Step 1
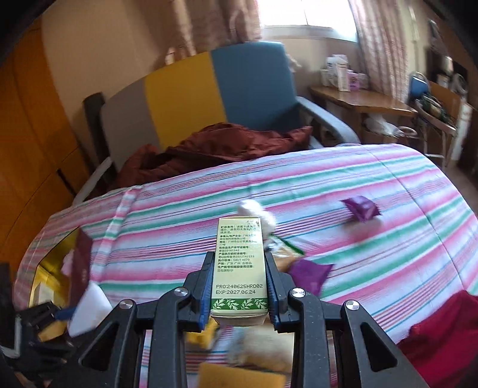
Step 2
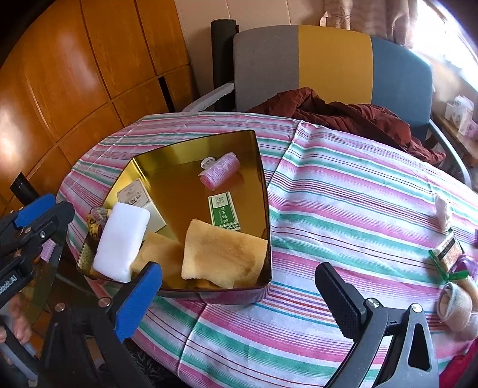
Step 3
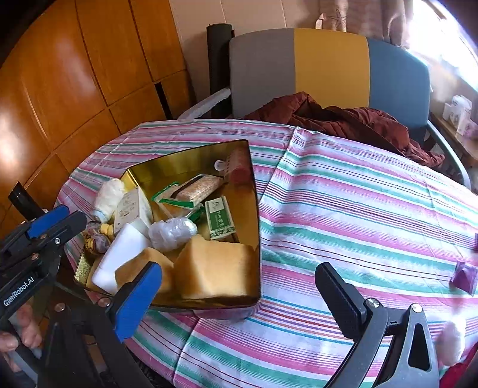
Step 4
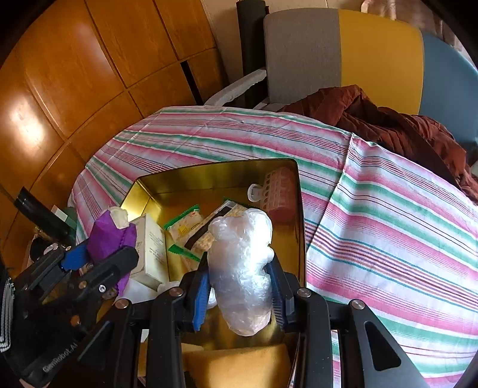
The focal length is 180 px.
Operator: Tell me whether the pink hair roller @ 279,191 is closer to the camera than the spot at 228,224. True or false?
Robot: false
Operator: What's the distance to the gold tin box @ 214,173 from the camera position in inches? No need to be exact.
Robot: approx. 10 inches
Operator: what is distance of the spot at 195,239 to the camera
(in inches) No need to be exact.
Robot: approx. 8 inches
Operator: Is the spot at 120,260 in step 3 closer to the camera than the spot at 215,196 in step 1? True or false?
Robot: true
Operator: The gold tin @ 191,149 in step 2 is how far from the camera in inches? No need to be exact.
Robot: approx. 14 inches
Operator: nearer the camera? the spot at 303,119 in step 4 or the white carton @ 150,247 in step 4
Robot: the white carton @ 150,247 in step 4
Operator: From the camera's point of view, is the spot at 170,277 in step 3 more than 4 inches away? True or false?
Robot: true
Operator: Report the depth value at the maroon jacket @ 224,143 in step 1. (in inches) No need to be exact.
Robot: approx. 20 inches
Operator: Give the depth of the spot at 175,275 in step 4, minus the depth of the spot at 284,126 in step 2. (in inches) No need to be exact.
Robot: -7 inches
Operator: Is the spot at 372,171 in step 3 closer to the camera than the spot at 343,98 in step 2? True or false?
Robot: true
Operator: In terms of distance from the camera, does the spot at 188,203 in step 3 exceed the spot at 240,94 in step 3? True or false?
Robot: false
